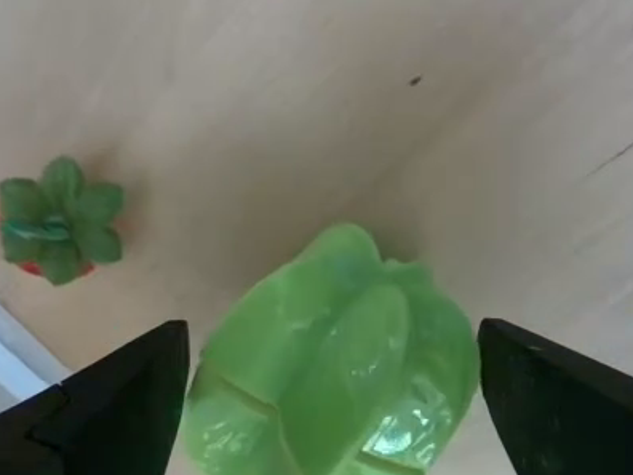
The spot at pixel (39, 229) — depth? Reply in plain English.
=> The camera sees the spot at pixel (39, 229) at a depth of 11.4 centimetres.
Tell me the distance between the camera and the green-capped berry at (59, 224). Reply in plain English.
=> The depth at the green-capped berry at (59, 224) is 11.6 centimetres.
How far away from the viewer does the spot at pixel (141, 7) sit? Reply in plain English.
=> The spot at pixel (141, 7) sits 11.1 centimetres from the camera.
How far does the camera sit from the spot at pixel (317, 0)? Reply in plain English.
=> The distance between the lens and the spot at pixel (317, 0) is 10.7 centimetres.
